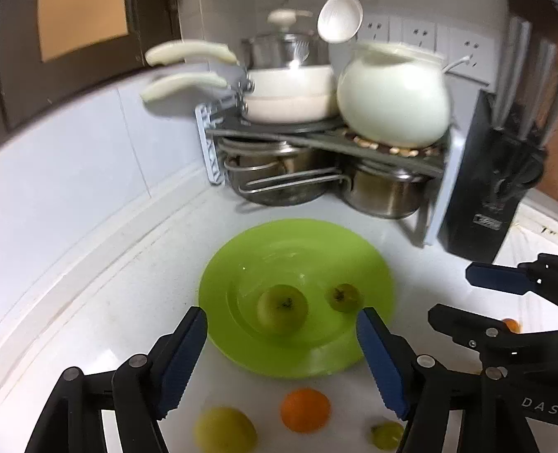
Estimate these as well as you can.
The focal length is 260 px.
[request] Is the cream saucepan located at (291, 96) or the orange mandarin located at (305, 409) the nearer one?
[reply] Depth-wise, of the cream saucepan located at (291, 96) and the orange mandarin located at (305, 409), the nearer is the orange mandarin.
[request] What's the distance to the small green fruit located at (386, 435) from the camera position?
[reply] Along the camera's viewing axis, the small green fruit located at (386, 435) is 5.3 inches out.
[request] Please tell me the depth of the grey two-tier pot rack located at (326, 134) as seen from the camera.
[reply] Relative to the camera, the grey two-tier pot rack located at (326, 134) sits at a depth of 13.0 inches.
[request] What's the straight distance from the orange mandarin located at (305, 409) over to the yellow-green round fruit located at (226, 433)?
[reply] Between the orange mandarin located at (305, 409) and the yellow-green round fruit located at (226, 433), the distance is 2.5 inches.
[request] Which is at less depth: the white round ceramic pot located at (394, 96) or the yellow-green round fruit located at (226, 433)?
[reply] The nearer to the camera, of the white round ceramic pot located at (394, 96) and the yellow-green round fruit located at (226, 433), is the yellow-green round fruit.
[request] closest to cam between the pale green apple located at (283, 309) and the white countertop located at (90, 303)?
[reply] When the pale green apple located at (283, 309) and the white countertop located at (90, 303) are compared by distance to the camera, the closer is the pale green apple.
